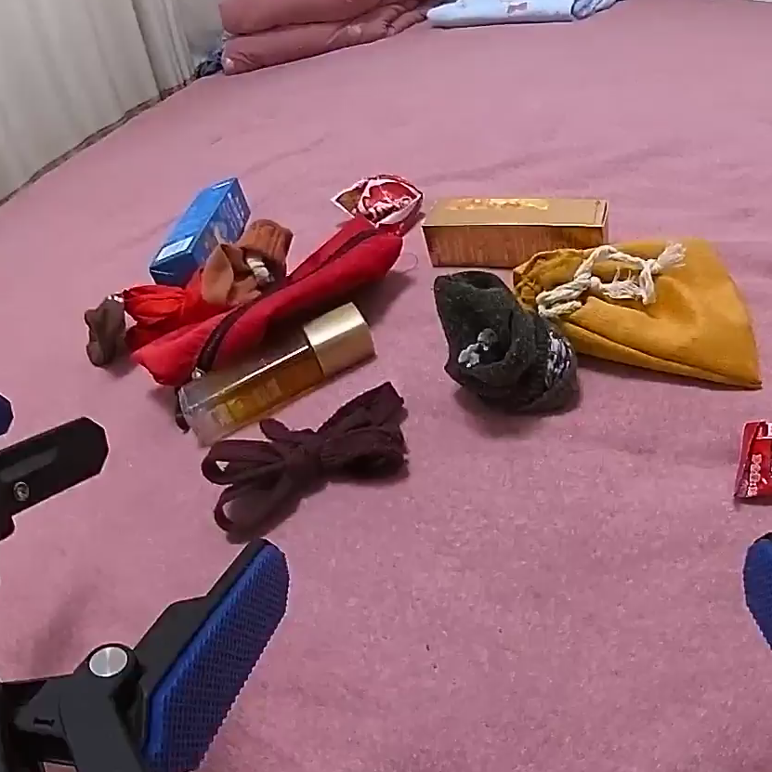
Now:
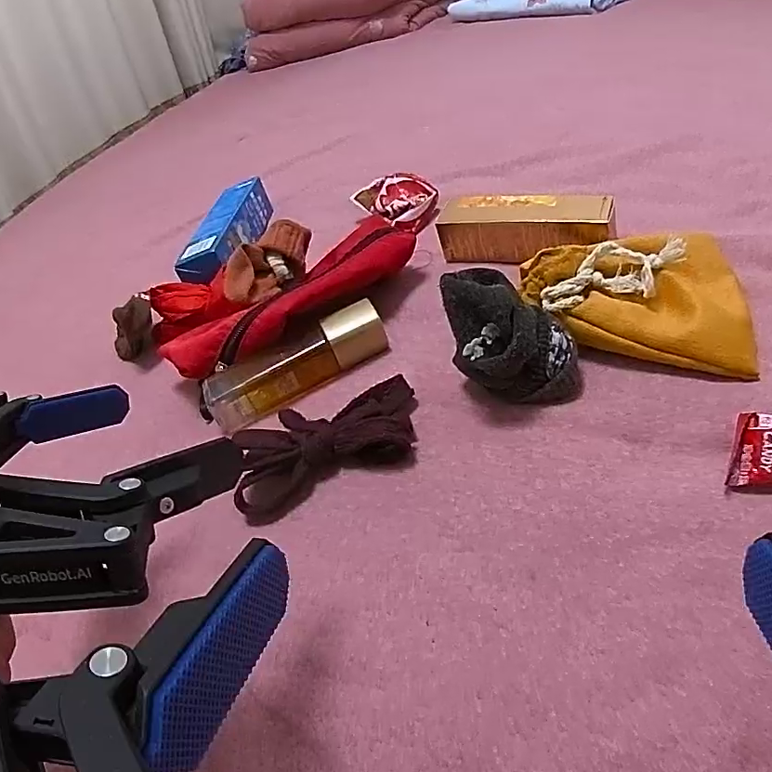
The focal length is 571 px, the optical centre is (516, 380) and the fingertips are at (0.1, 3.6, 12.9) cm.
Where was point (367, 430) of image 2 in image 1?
[356, 441]
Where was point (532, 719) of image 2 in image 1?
[546, 747]
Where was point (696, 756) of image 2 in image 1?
out of view
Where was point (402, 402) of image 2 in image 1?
[392, 412]
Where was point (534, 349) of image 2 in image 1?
[533, 356]
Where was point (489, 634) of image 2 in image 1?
[494, 658]
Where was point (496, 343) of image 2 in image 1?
[494, 350]
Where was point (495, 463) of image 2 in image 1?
[494, 475]
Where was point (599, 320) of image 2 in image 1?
[598, 326]
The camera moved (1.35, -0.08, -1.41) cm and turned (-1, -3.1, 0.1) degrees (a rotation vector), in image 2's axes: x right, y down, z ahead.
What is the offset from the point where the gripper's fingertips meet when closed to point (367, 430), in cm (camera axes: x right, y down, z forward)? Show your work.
Same point in image 1: (356, 441)
Lens distortion: small
Corrected for the turn = (356, 441) rotated by (1, 3.1, -0.1) degrees = (389, 430)
Disparity in x = 389 - 367 = 22 px
Pixels from centre = 389 - 516 = -127 px
Depth = (focal length * move right - pixels from centre * move ahead) / disparity = (571 * 1.35 - (-127) * (-1.41)) / 22 = (770.85 - 179.07) / 22 = 591.78 / 22 = 26.9 cm
Right of the camera ~ -7.2 cm
Down from the camera ~ 2.4 cm
From the fingertips = (right, down, depth) - fingertips = (-7.2, 2.4, 26.9) - (0.1, 3.6, 12.9) = (-7.3, -1.2, 14.0) cm
Between the fingers? no
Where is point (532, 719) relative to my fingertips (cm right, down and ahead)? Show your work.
Same point in image 1: (546, 747)
Lens distortion: noticeable, but triangulation still works here
Corrected for the turn = (546, 747) rotated by (1, 3.1, -0.1) degrees = (577, 735)
Disparity in x = 577 - 532 = 45 px
Pixels from centre = 577 - 516 = 61 px
Depth = (focal length * move right - pixels from centre * move ahead) / disparity = (571 * 1.35 - 61 * (-1.41)) / 45 = (770.85 - (-86.01)) / 45 = 856.86 / 45 = 19.0 cm
Right of the camera ~ 0.6 cm
Down from the camera ~ 12.9 cm
From the fingertips = (right, down, depth) - fingertips = (0.6, 12.9, 19.0) - (0.1, 3.6, 12.9) = (0.5, 9.3, 6.1) cm
Between the fingers? no
